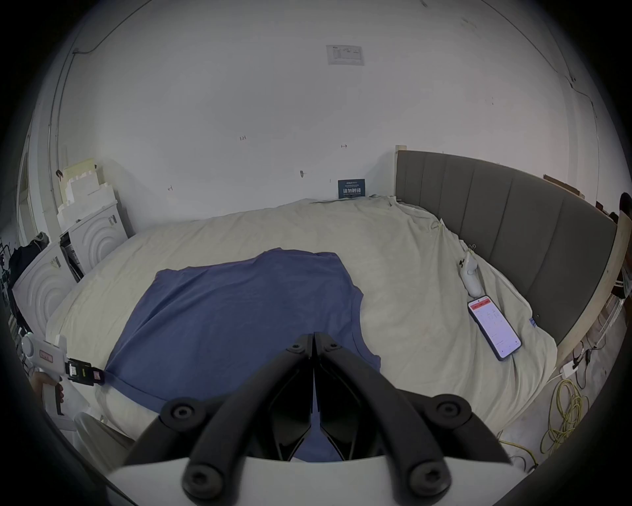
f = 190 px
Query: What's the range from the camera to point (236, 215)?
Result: Around 103.6 centimeters
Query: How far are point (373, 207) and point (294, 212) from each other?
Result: Around 40.2 centimeters
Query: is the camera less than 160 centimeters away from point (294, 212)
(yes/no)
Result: Yes
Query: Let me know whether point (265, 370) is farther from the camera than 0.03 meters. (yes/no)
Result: Yes
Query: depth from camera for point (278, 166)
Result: Around 105.7 centimeters
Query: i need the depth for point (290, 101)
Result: Around 85.7 centimeters
